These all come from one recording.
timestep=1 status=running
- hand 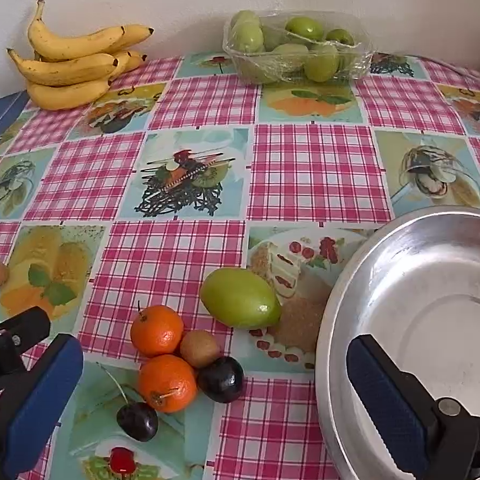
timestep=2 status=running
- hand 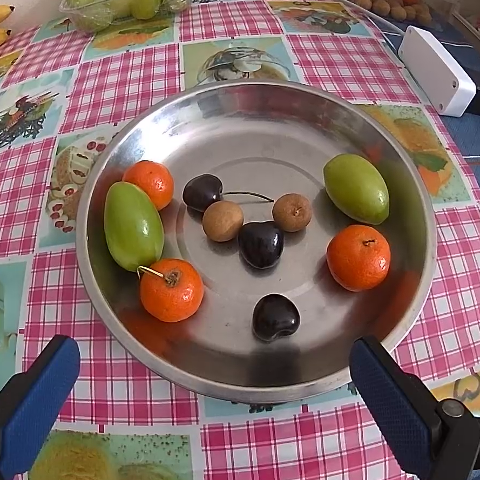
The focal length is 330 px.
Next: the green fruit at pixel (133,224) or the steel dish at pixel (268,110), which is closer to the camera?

The green fruit.

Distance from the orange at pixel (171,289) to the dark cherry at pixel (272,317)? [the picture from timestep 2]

2.3 inches.

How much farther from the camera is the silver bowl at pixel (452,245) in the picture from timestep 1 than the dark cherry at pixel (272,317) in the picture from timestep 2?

1.3 inches.

